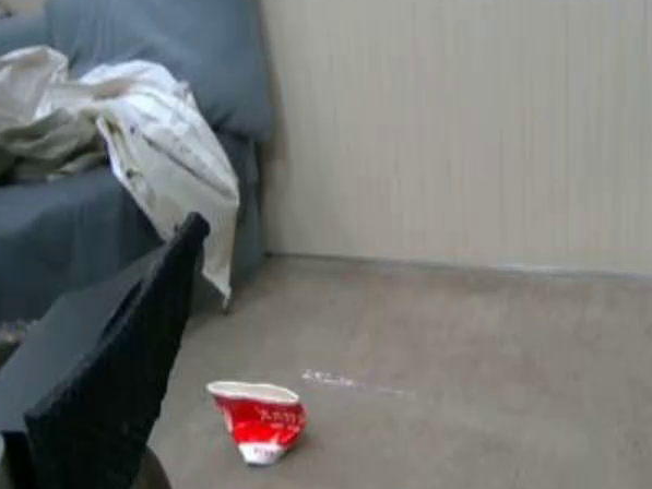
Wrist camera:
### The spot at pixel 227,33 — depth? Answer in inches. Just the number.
50.9

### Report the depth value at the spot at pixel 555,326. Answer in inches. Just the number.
38.1

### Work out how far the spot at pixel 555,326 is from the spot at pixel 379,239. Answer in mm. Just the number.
494

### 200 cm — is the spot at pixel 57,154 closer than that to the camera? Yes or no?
yes

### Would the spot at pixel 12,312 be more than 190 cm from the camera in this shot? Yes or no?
no

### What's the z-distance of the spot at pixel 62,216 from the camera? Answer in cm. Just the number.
99.3

